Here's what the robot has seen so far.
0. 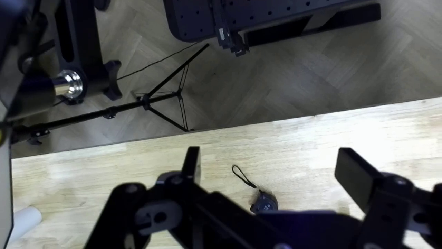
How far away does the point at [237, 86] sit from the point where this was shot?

1.32 m.

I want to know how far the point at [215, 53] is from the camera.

1.31 m.

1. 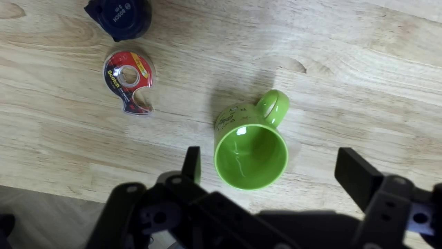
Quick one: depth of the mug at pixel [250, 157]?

0.37 m.

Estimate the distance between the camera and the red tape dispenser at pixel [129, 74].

0.33 m.

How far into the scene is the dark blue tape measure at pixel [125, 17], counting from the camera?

0.29 m.

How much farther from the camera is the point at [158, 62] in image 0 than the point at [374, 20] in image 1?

1.05 m.

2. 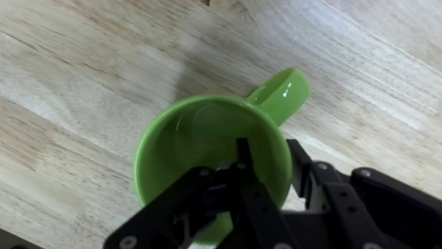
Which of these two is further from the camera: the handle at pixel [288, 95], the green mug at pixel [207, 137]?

The green mug.

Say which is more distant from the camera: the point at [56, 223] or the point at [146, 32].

The point at [56, 223].

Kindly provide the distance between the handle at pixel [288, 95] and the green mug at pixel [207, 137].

0.08 m.

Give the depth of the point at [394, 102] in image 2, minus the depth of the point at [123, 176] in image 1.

-0.18 m.

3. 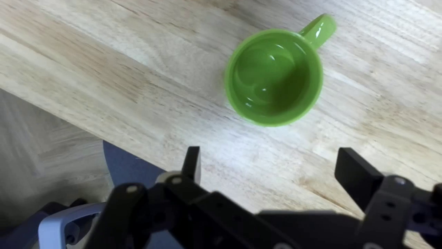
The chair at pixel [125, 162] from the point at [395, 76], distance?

0.53 m.

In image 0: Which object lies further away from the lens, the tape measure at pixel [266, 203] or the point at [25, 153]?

The point at [25, 153].

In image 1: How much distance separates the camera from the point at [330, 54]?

0.34 m.

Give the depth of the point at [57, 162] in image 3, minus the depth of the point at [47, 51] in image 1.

0.83 m.

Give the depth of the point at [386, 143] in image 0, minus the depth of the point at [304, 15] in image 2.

0.39 m.

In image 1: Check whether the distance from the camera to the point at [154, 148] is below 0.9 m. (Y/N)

Y.

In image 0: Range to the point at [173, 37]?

1.34 m.

